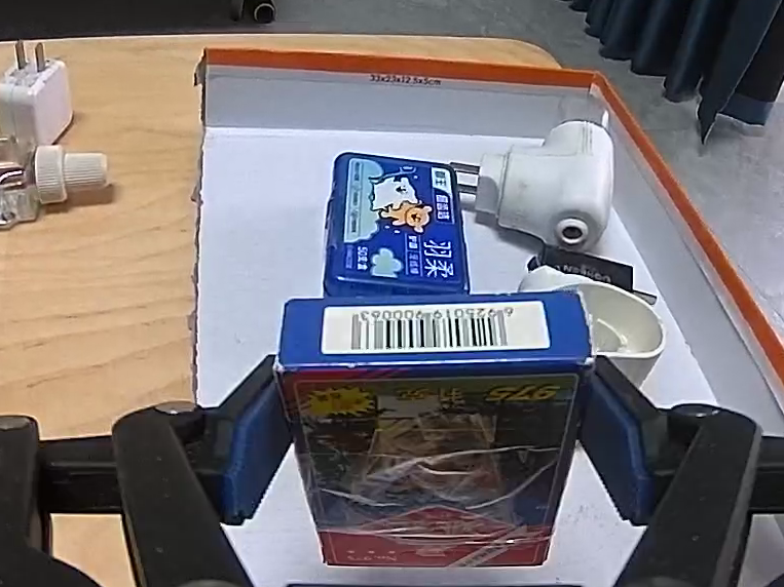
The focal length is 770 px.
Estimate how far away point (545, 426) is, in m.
0.141
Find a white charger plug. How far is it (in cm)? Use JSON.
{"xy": [32, 98], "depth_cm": 34.4}
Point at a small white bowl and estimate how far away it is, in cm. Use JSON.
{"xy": [622, 325], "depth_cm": 28.1}
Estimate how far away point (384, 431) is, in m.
0.140
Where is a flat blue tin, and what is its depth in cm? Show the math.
Location: (396, 228)
Edge pixels: (326, 225), (461, 222)
Size in pixels = √((461 - 326)² + (225 - 222)²) = 135 px
Real size ≈ 5.9 cm
Depth = focal length · real size / size in pixels = 770 · 5.9 / 135 = 33.7 cm
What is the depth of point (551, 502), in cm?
15.8
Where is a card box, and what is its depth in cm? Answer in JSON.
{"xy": [435, 421], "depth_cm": 13.9}
